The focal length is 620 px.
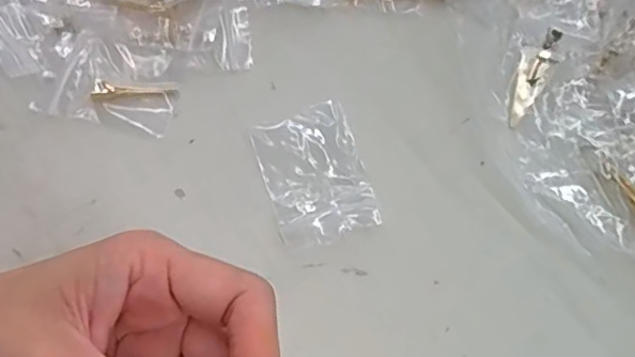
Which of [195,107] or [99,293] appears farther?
[195,107]

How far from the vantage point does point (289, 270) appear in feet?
0.96

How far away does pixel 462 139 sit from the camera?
0.33 metres

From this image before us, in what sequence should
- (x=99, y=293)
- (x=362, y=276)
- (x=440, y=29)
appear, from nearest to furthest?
(x=99, y=293)
(x=362, y=276)
(x=440, y=29)

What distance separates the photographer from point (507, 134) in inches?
13.05

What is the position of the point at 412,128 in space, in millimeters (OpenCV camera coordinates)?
(51, -27, 334)

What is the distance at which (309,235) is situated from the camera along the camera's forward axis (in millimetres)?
297

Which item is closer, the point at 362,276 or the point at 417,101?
the point at 362,276

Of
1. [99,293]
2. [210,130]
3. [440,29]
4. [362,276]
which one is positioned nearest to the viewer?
[99,293]

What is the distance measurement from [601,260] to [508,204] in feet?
0.17

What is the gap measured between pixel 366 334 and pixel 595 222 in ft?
0.42

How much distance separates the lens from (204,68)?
33.7 cm

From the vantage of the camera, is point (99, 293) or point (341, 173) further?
point (341, 173)

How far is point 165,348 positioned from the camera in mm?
217

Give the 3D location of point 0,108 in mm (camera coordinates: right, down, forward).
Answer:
(-163, -36, 322)

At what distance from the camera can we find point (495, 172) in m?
0.32

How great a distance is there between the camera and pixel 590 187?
1.039 ft

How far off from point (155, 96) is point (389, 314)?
16.4 centimetres

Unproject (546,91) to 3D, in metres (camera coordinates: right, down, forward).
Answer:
(0.124, -0.047, 0.338)

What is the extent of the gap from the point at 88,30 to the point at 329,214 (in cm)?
16.7

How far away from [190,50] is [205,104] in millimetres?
32

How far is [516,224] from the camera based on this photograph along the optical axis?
30.6 centimetres

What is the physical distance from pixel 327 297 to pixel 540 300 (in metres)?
0.10
